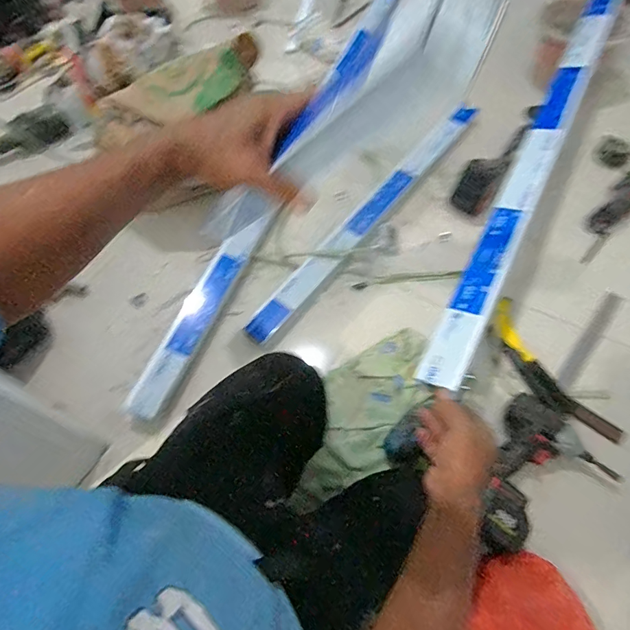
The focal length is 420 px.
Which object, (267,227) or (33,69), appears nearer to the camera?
(267,227)

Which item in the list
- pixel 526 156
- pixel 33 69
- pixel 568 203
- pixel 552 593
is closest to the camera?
pixel 552 593

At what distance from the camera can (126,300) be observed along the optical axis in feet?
3.076

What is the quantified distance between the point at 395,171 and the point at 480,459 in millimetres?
781

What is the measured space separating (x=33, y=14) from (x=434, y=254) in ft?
6.189

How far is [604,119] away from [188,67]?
106.6cm

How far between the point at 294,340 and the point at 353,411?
7.41 inches

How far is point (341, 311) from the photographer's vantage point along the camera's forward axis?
894mm

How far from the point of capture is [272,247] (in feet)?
3.341

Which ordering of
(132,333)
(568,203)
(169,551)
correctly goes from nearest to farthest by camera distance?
(169,551), (132,333), (568,203)

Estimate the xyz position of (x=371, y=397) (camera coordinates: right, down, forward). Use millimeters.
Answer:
(107, 157, 790)

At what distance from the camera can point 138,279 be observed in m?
0.959

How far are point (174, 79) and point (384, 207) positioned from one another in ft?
1.811

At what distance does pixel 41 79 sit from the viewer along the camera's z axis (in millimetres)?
1399

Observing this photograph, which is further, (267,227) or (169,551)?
(267,227)

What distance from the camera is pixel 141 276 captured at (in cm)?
96.5

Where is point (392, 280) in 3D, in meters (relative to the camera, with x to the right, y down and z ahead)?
(0.172, -0.077, 0.926)

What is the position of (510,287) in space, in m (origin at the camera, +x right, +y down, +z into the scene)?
(0.429, -0.060, 0.917)

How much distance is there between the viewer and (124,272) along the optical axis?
0.972 meters

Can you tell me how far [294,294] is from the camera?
886mm

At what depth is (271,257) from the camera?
975 millimetres

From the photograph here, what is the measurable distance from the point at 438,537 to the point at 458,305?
14.13 inches
